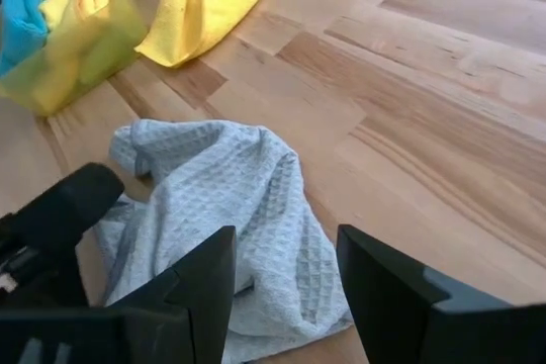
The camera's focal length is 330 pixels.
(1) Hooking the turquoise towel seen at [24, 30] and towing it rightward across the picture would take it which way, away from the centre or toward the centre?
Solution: toward the centre
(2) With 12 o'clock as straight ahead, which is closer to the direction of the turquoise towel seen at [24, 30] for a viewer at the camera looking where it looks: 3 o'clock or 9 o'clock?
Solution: 9 o'clock
